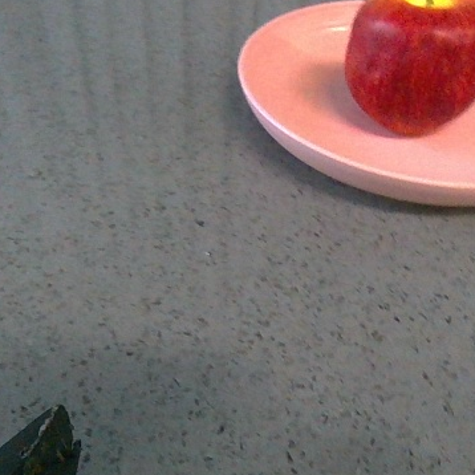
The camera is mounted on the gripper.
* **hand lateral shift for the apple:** 74 millimeters to the right
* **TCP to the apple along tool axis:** 182 millimeters
